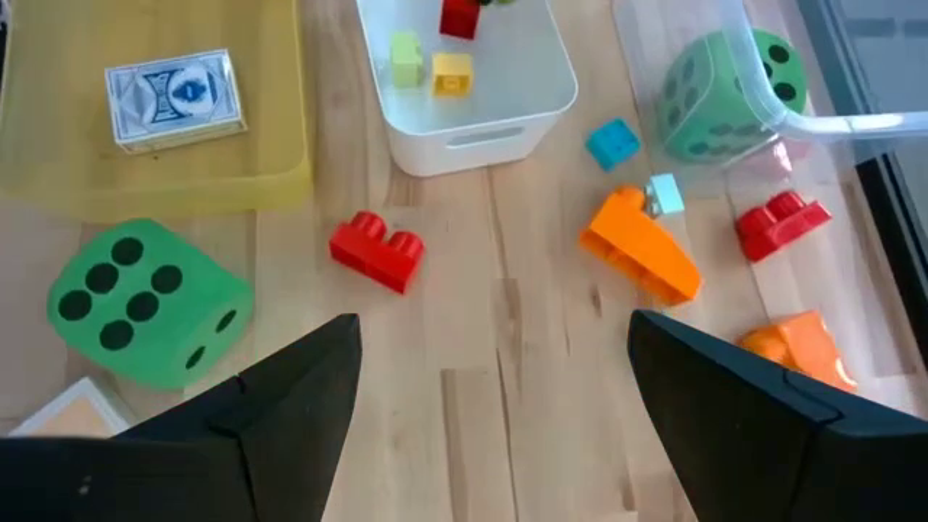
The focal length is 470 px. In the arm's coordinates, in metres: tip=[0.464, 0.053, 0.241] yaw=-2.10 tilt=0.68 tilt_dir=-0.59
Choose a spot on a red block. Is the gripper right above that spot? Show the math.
Red block: at (387, 260)
Going straight down, the gripper lands at: (456, 389)
Error right in the picture ≈ -0.051 m
Error up in the picture ≈ 0.085 m
Picture right, in the arm's axes = (cos(yaw), sin(yaw)) = (cos(-2.10), sin(-2.10)) = (-0.505, -0.863)
Picture up, in the arm's axes = (-sin(yaw), cos(yaw)) = (0.863, -0.505)
Move = error right × picture right + error up × picture up = -0.051 × (-0.505, -0.863) + 0.085 × (0.863, -0.505) = (0.099, 0.001) m
Target = tip + move = (0.464, 0.053) + (0.099, 0.001) = (0.563, 0.054) m
Distance to move = √(0.099² + 0.001²) = 0.099 m
Lined up (within 0.02 m)? 0.099 ≥ 0.02, so no
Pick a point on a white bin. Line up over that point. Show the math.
White bin: at (474, 131)
Going straight down, the gripper lands at: (456, 389)
Error right in the picture ≈ 0.007 m
Error up in the picture ≈ 0.165 m
Picture right, in the arm's axes = (cos(yaw), sin(yaw)) = (cos(-2.10), sin(-2.10)) = (-0.505, -0.863)
Picture up, in the arm's axes = (-sin(yaw), cos(yaw)) = (0.863, -0.505)
Move = error right × picture right + error up × picture up = 0.007 × (-0.505, -0.863) + 0.165 × (0.863, -0.505) = (0.139, -0.089) m
Target = tip + move = (0.464, 0.053) + (0.139, -0.089) = (0.603, -0.036) m
Distance to move = √(0.139² + (-0.089)²) = 0.165 m
Already lined up (within 0.02 m)? 0.165 ≥ 0.02, so no
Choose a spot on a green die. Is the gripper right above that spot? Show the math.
Green die: at (150, 306)
Going straight down, the gripper lands at: (456, 389)
Error right in the picture ≈ -0.175 m
Error up in the picture ≈ 0.038 m
Picture right, in the arm's axes = (cos(yaw), sin(yaw)) = (cos(-2.10), sin(-2.10)) = (-0.505, -0.863)
Picture up, in the arm's axes = (-sin(yaw), cos(yaw)) = (0.863, -0.505)
Move = error right × picture right + error up × picture up = -0.175 × (-0.505, -0.863) + 0.038 × (0.863, -0.505) = (0.121, 0.132) m
Target = tip + move = (0.464, 0.053) + (0.121, 0.132) = (0.585, 0.185) m
Distance to move = √(0.121² + 0.132²) = 0.179 m
Lined up (within 0.02 m)? 0.179 ≥ 0.02, so no
